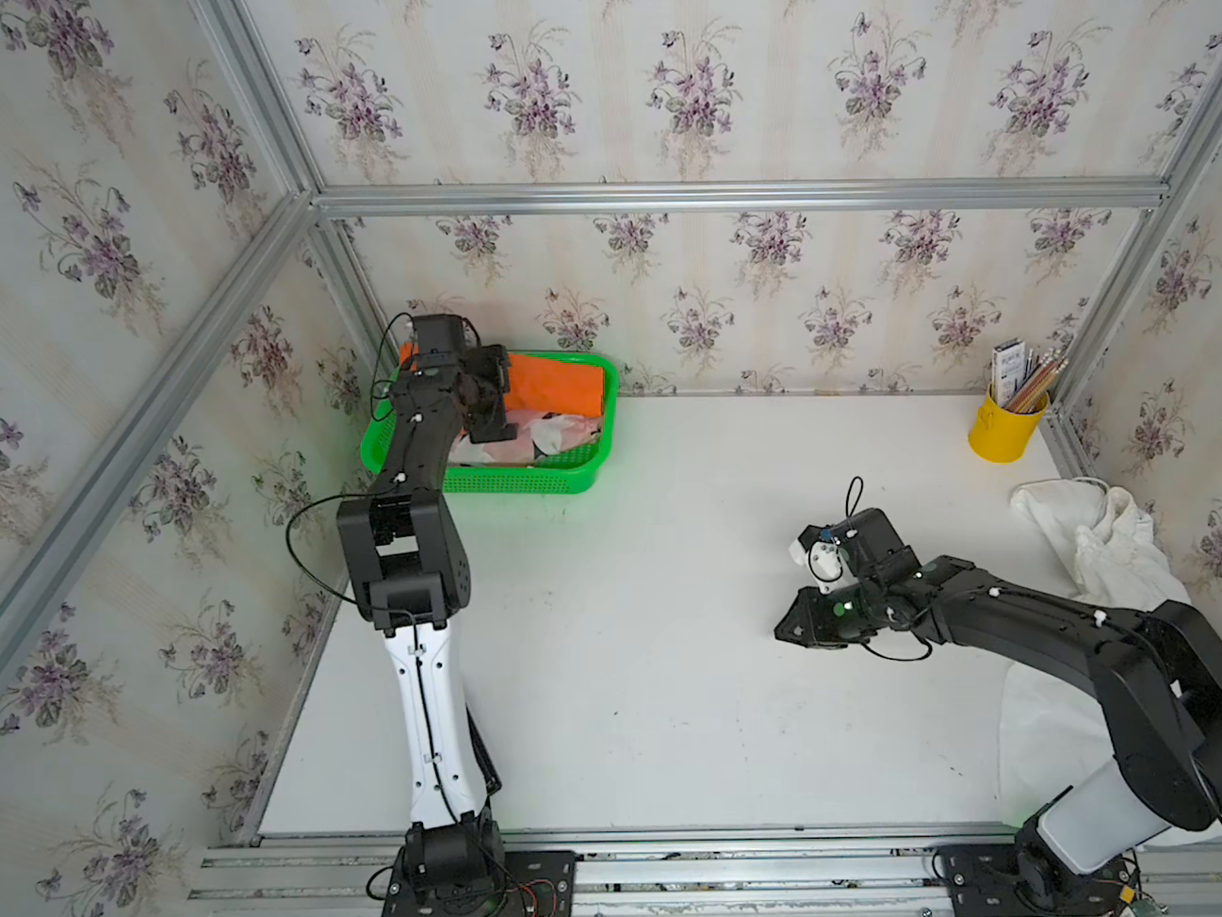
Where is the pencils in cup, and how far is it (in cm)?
(1022, 377), 109.2 cm
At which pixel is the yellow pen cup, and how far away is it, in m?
(999, 434), 1.119 m
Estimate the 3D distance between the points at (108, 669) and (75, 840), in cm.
14.8
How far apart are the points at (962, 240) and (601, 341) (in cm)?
60.4
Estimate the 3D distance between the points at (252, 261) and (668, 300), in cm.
57.2
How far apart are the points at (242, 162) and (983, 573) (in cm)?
97.2
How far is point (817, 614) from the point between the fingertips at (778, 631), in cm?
10.6
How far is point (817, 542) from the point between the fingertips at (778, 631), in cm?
13.4
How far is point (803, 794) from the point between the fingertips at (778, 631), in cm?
19.1
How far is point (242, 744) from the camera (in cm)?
83.6
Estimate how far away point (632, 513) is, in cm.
110.6
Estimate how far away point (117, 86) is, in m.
0.667
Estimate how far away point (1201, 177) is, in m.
0.937
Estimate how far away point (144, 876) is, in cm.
69.5
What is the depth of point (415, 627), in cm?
63.9
